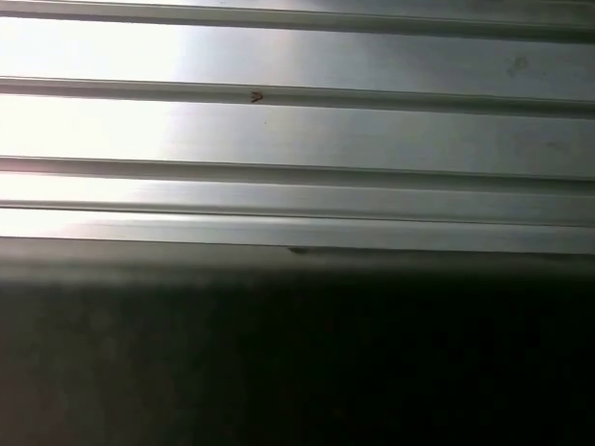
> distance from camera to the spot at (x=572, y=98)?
The camera is 197 millimeters from the spot at (x=572, y=98).
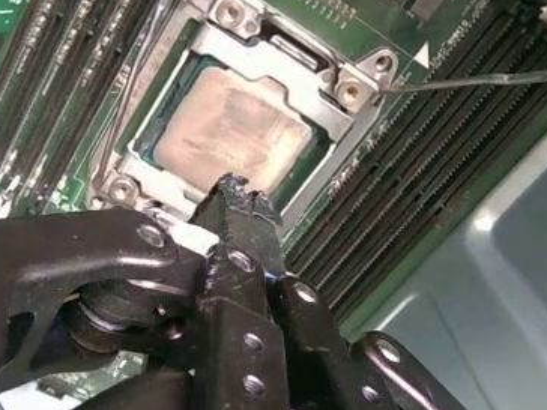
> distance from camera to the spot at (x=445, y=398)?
The camera is 115 millimeters from the spot at (x=445, y=398).
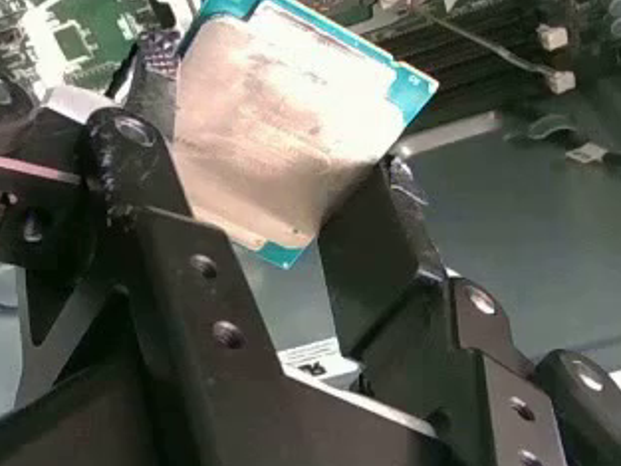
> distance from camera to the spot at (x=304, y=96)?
The camera is 136 millimeters from the spot at (x=304, y=96).
